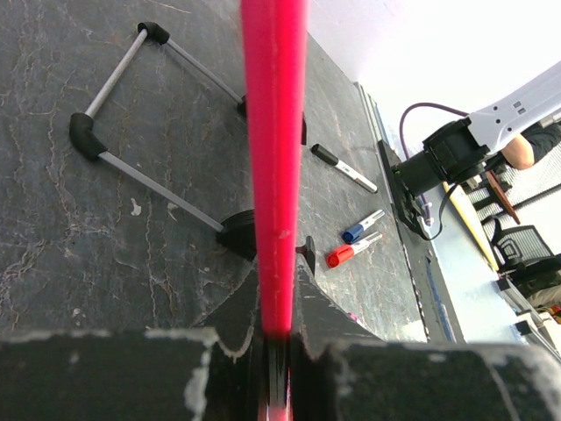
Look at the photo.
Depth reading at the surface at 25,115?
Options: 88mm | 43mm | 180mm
180mm

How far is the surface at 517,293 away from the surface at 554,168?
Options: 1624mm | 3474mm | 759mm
3474mm

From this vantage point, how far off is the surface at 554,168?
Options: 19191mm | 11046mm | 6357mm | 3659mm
3659mm

